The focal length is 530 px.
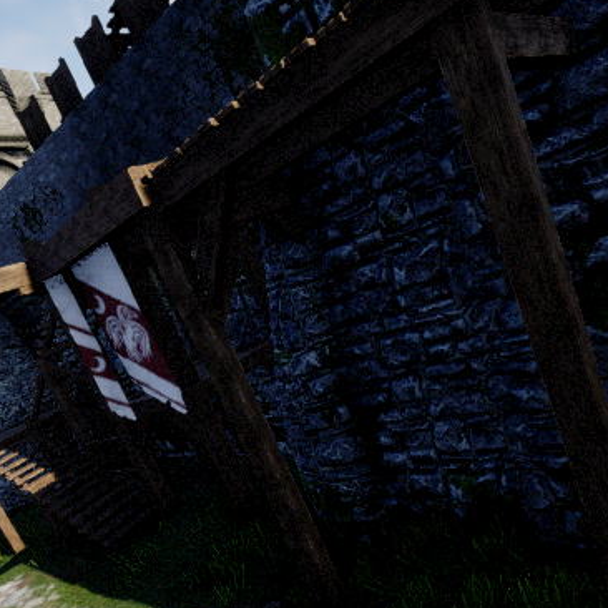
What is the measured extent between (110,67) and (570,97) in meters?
12.4

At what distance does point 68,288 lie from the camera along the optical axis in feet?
28.1

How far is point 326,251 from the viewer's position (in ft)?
25.8

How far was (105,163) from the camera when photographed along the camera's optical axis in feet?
47.0

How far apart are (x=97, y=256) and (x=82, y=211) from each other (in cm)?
117

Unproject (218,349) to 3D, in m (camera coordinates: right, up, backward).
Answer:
(-1.03, -0.59, -6.45)

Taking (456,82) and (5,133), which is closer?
(456,82)

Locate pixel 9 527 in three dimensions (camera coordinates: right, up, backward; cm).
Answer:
(-816, -625, -1424)

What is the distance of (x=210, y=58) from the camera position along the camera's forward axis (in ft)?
37.6

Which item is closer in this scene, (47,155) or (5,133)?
(47,155)

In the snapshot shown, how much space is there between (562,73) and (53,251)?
22.0 feet

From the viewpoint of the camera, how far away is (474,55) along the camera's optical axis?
143 inches

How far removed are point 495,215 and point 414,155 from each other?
3.17 meters

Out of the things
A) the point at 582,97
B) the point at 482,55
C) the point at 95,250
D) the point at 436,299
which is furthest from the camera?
the point at 95,250

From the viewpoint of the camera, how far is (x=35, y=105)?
1679 cm

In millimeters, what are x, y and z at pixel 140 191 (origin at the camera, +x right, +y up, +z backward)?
(-1783, 1177, -6110)

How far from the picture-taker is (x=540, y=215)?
3647mm

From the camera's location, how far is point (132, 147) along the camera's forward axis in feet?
44.5

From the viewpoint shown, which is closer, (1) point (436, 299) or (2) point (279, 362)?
(1) point (436, 299)

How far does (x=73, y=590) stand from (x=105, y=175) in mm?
10066

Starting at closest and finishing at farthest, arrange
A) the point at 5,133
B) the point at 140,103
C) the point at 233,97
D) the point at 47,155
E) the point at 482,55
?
the point at 482,55 → the point at 233,97 → the point at 140,103 → the point at 47,155 → the point at 5,133

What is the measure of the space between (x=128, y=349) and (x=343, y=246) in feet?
12.1

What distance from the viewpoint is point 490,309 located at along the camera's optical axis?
249 inches
